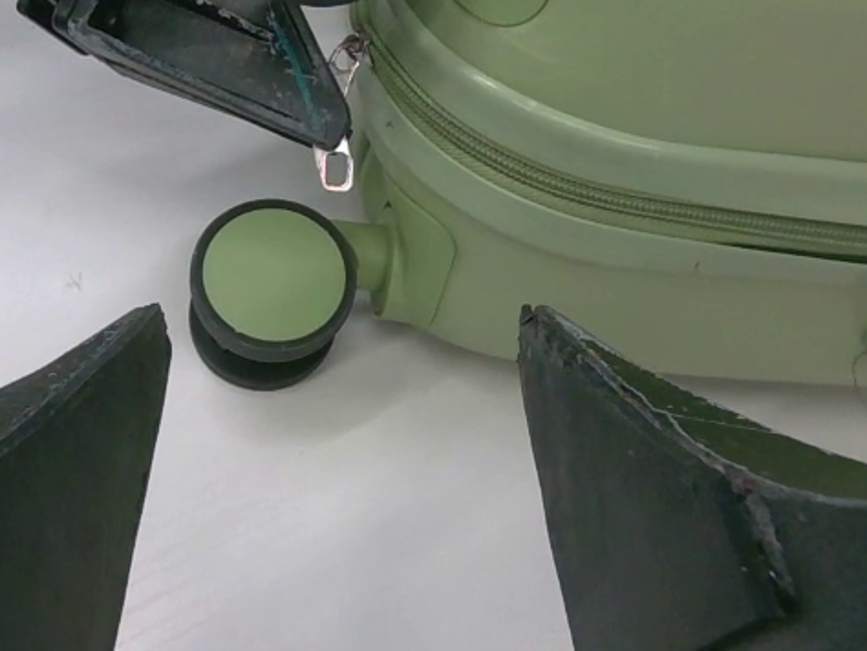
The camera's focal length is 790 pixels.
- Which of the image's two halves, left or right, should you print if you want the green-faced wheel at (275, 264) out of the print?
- Right.
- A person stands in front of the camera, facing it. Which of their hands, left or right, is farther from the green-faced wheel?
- Left.
